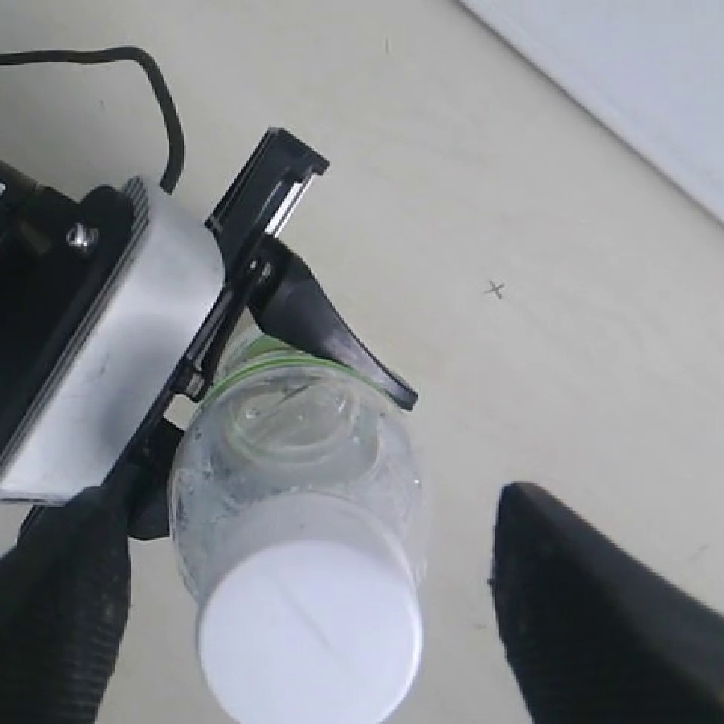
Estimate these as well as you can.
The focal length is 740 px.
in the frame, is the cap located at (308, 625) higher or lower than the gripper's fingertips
Lower.
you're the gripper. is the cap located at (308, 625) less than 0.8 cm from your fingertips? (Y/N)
N.
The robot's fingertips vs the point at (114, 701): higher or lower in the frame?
Higher.
